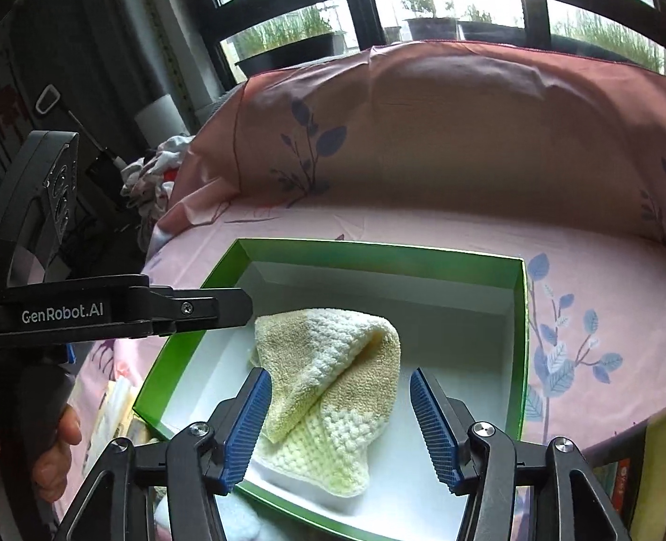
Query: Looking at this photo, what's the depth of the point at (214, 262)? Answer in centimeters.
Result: approximately 40.0 centimeters
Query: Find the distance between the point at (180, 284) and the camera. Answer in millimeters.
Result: approximately 387 millimeters
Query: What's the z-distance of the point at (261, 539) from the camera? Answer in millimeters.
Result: approximately 106 millimeters
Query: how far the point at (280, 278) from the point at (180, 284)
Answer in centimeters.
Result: approximately 17.9 centimeters
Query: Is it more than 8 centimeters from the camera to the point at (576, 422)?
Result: yes
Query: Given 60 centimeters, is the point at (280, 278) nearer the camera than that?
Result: yes
